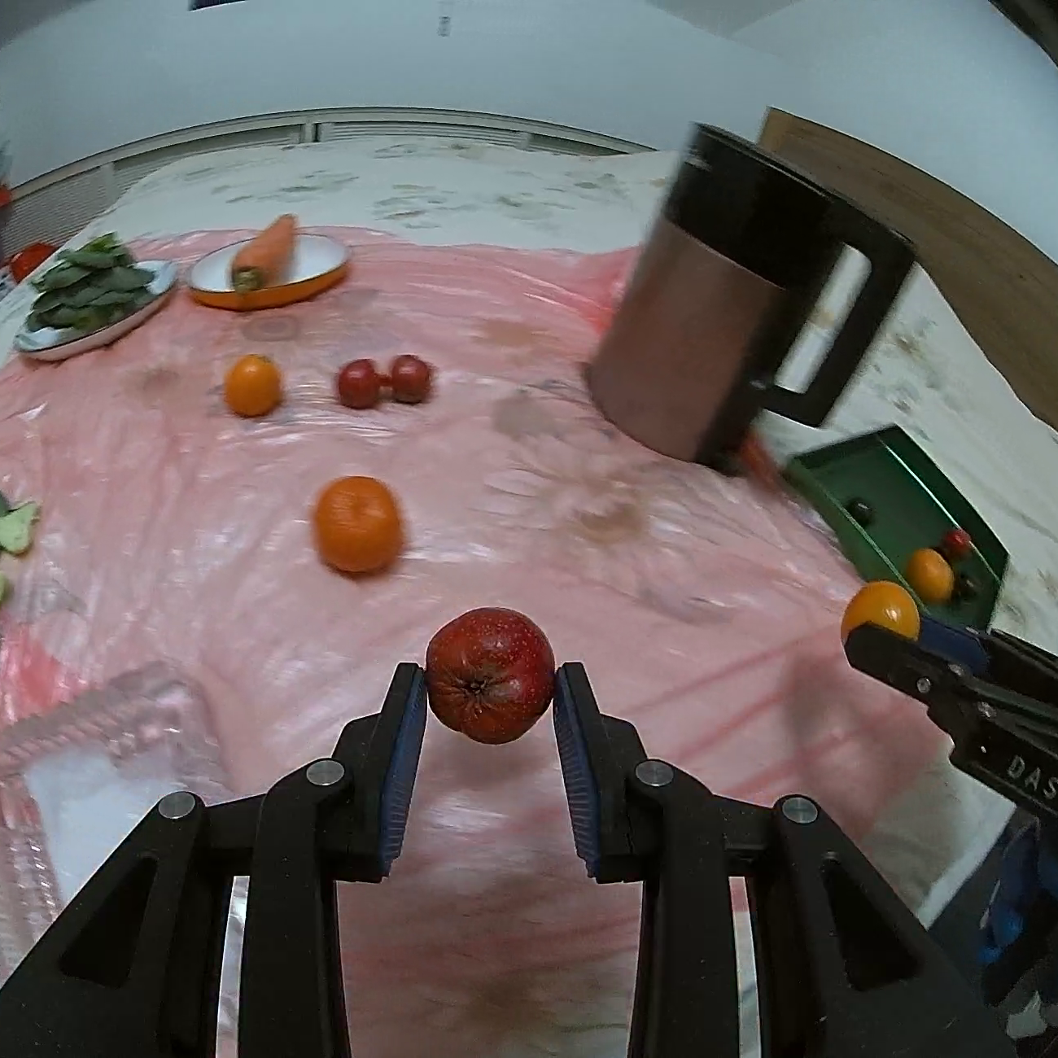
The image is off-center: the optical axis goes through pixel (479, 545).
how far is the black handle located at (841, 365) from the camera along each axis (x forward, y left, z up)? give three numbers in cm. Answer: (22.5, -21.0, 10.8)
